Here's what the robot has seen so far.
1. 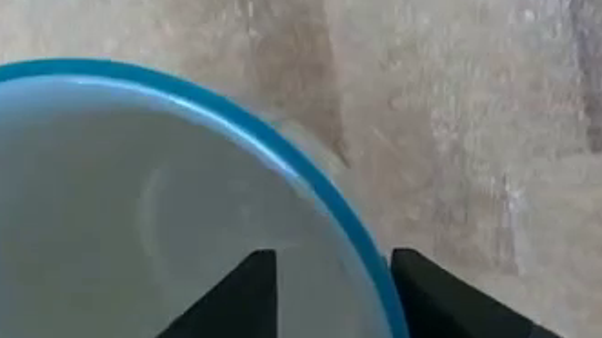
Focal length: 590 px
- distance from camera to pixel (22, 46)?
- Approx. 0.180 metres
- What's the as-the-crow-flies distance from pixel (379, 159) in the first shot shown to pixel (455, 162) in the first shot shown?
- Approx. 0.022 metres
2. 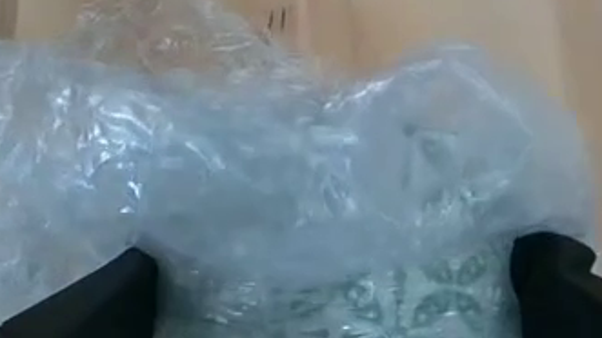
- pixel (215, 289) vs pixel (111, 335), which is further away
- Pixel (215, 289)
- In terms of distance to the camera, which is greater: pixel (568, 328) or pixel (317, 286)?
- Pixel (317, 286)
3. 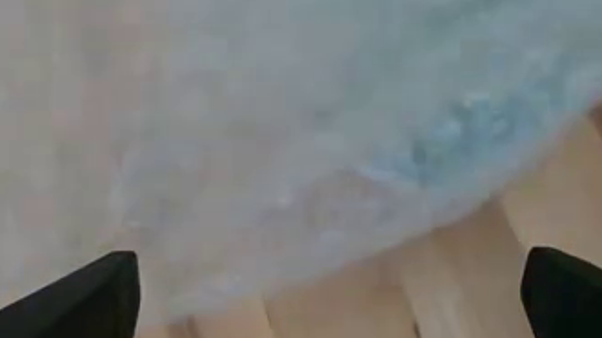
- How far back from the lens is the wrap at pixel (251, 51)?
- Approx. 0.225 metres
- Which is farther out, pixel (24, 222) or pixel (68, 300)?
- Pixel (24, 222)
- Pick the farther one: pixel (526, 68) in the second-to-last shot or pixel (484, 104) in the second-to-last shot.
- Pixel (526, 68) in the second-to-last shot
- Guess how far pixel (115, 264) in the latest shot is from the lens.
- Approx. 0.093 metres
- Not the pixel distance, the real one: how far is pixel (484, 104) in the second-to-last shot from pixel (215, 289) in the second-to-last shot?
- Approx. 0.061 metres
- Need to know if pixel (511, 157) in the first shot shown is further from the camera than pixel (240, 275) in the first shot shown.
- Yes
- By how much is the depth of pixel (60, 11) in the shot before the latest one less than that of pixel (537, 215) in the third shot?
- 0.059 metres
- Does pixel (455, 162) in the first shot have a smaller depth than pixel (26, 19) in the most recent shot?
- Yes
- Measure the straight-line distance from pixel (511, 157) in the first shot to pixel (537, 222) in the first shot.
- Approx. 0.021 metres
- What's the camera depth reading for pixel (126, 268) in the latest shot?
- Approx. 0.095 metres
